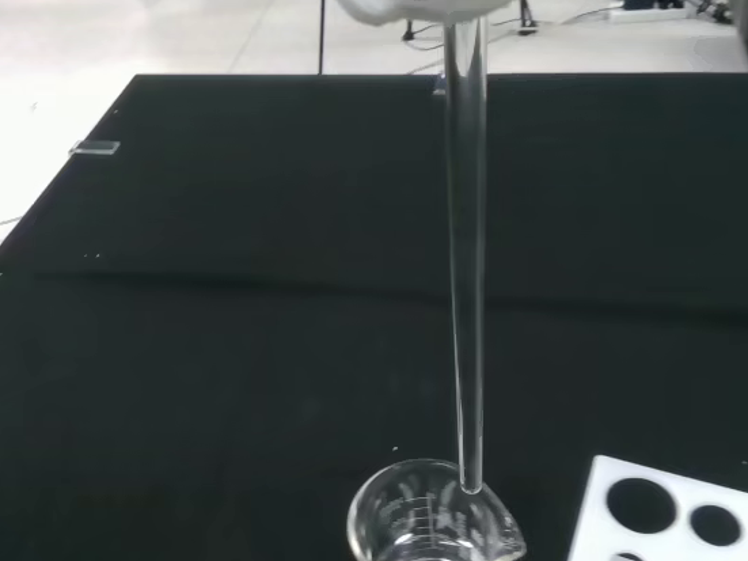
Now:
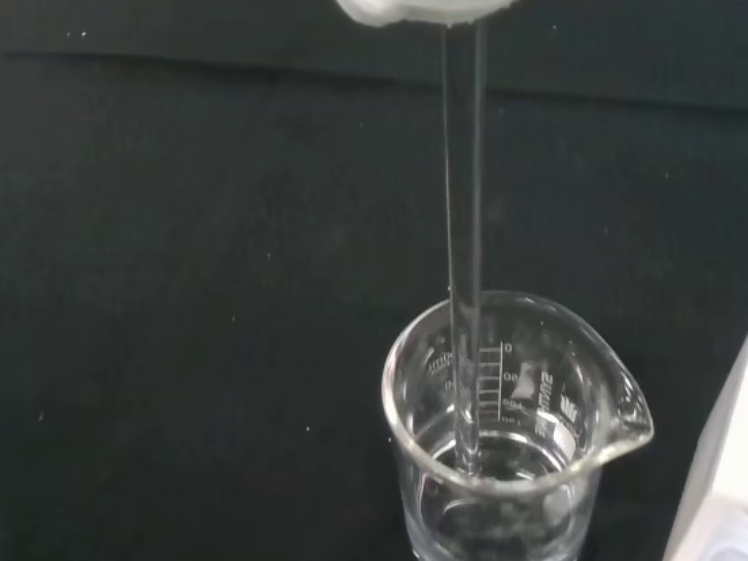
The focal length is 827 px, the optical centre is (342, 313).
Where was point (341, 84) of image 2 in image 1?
[304, 291]
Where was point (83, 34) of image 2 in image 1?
[98, 255]
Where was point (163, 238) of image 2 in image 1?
[174, 420]
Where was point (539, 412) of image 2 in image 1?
[460, 541]
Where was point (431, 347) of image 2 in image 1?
[378, 498]
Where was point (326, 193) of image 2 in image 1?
[298, 378]
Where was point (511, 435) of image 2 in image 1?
[442, 559]
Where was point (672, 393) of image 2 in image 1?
[557, 521]
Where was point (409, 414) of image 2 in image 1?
[368, 548]
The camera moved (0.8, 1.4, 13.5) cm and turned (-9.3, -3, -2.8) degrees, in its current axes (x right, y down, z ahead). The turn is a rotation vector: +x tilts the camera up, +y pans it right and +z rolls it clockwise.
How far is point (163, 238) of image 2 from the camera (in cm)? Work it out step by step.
In image 1: (174, 420)
Lens distortion: small
With the camera's turn undone = (174, 420) rotated by (9.3, 3, 2.8) degrees = (218, 278)
Disparity in x = 218 - 163 = 55 px
Pixels from centre = 218 - 342 = -124 px
Depth = (focal length * move right - pixels from centre * move ahead) / disparity = (827 * 0.8 - (-124) * 13.5) / 55 = (661.6 - (-1674)) / 55 = 2335.6 / 55 = 42.5 cm
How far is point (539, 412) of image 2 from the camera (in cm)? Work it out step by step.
In image 1: (460, 541)
Lens distortion: small
With the camera's turn undone = (460, 541) rotated by (9.3, 3, 2.8) degrees = (492, 409)
Disparity in x = 492 - 539 = -47 px
Pixels from centre = 492 - 342 = 150 px
Depth = (focal length * move right - pixels from centre * move ahead) / disparity = (827 * 0.8 - 150 * 13.5) / (-47) = (661.6 - 2025) / (-47) = -1363.4 / (-47) = 29.0 cm
